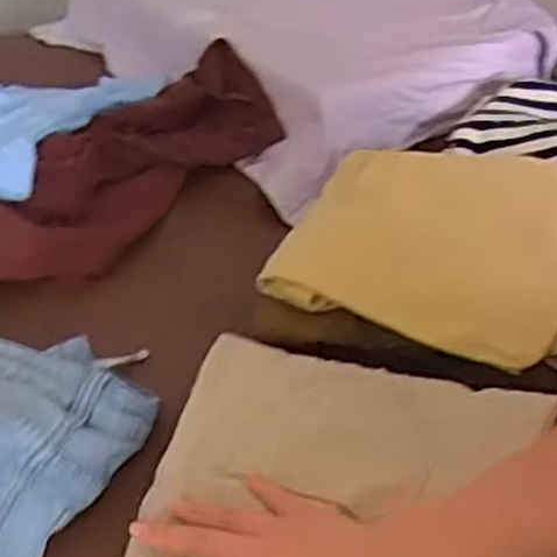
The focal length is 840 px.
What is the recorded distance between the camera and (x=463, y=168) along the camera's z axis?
775 mm

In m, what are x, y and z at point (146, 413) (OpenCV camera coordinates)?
(-0.097, 0.099, 0.610)

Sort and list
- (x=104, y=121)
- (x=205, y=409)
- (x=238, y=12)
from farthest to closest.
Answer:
1. (x=238, y=12)
2. (x=104, y=121)
3. (x=205, y=409)

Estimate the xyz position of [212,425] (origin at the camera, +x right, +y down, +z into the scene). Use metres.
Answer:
(-0.045, 0.099, 0.562)

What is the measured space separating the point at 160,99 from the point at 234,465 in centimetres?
52.4

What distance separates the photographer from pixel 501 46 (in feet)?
3.34

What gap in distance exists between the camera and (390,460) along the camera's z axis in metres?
0.56

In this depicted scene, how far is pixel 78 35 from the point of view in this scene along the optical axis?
1.22 metres

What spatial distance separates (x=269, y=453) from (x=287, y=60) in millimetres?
538

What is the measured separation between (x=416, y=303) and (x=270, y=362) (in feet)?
0.41

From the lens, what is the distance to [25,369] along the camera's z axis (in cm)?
61.8

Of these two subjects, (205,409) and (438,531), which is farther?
(205,409)

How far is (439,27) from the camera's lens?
1055mm

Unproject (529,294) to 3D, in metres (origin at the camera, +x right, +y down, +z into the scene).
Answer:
(0.197, 0.012, 0.670)

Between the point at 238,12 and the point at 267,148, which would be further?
the point at 238,12

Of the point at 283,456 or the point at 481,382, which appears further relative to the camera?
the point at 481,382

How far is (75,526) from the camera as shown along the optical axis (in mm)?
582

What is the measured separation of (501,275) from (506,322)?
49 millimetres

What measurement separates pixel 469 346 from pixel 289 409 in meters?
0.15

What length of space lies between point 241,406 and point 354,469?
3.57 inches

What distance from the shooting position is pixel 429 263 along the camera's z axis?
0.68 meters

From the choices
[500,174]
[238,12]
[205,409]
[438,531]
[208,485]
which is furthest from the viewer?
[238,12]

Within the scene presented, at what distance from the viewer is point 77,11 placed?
1193 mm
